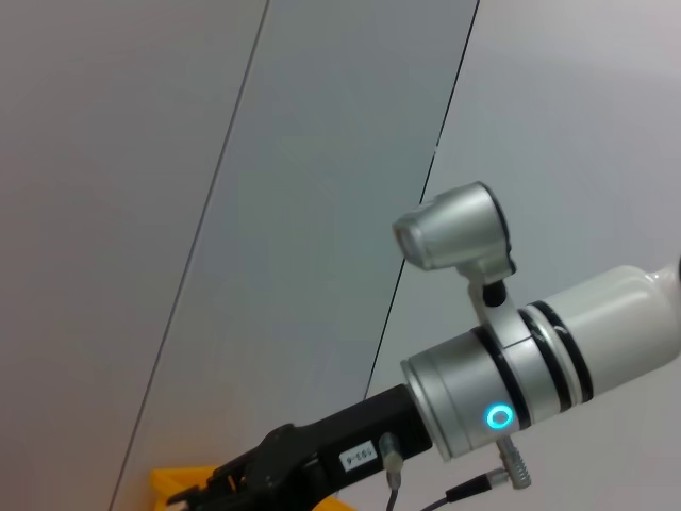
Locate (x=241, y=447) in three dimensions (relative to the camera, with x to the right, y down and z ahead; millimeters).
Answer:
(-85, 175, 603)

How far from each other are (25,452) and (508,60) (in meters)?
0.705

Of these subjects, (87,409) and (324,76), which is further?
(324,76)

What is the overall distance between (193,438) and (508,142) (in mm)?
523

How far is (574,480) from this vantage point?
0.705 m

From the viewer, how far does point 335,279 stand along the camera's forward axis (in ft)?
2.270

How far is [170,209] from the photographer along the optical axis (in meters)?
0.464

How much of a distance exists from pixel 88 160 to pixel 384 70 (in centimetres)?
38.3

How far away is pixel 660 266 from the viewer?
71.2 cm

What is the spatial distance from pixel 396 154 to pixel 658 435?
410mm

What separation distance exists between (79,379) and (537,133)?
0.605 meters

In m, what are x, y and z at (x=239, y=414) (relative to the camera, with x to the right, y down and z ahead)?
(-0.085, 0.142, 0.591)

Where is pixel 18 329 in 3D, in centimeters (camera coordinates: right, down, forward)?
(-18.3, 4.1, 38.0)

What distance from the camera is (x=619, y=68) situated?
30.39 inches

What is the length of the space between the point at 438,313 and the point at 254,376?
0.964ft

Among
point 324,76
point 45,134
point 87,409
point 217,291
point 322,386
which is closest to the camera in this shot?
point 45,134

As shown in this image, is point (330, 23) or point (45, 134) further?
point (330, 23)

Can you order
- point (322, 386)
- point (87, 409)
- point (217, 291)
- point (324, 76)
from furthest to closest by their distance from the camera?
point (322, 386) > point (324, 76) > point (217, 291) > point (87, 409)

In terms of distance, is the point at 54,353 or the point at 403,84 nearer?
the point at 54,353

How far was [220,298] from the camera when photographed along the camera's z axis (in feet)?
1.748

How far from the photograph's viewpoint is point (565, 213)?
0.764m

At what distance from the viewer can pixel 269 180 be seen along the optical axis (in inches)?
21.96

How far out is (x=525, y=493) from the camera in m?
0.725
